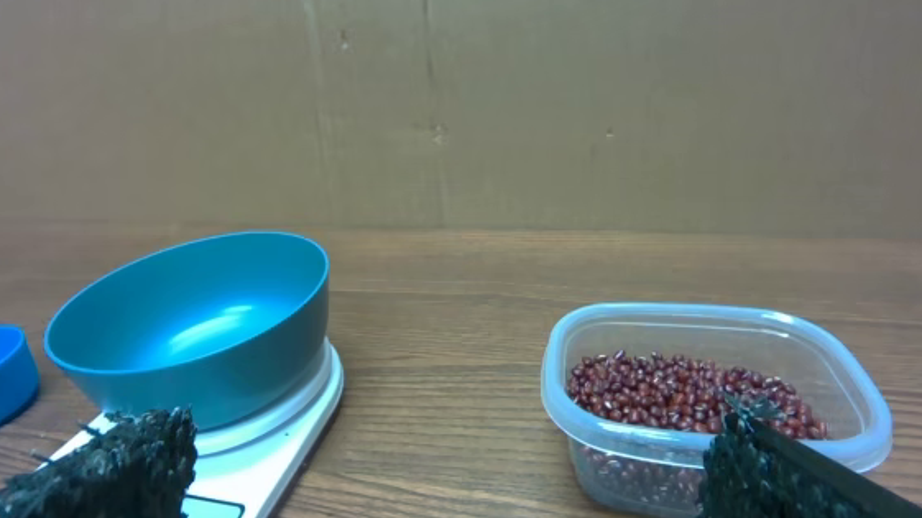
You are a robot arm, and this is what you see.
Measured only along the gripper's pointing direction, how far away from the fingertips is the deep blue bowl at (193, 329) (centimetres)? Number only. 26.5
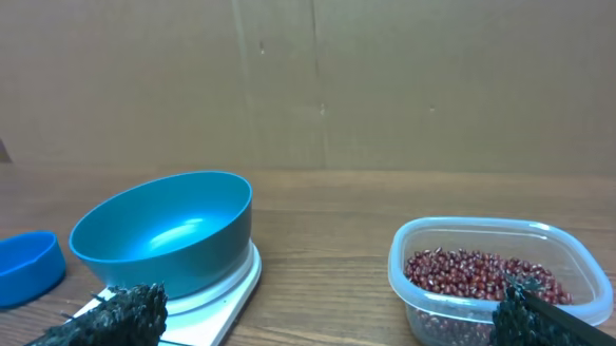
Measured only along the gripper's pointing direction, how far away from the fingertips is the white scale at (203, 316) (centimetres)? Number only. 15.8
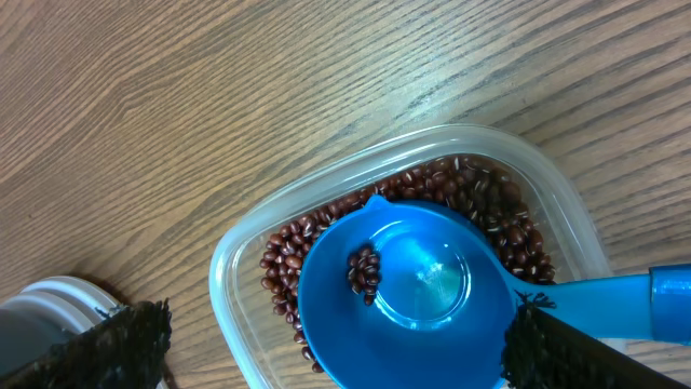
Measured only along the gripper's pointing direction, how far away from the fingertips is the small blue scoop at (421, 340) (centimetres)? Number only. 5.4
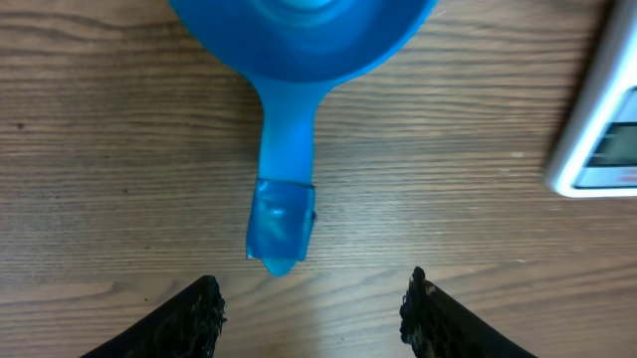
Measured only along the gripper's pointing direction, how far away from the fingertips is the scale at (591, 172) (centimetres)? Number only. 7.6
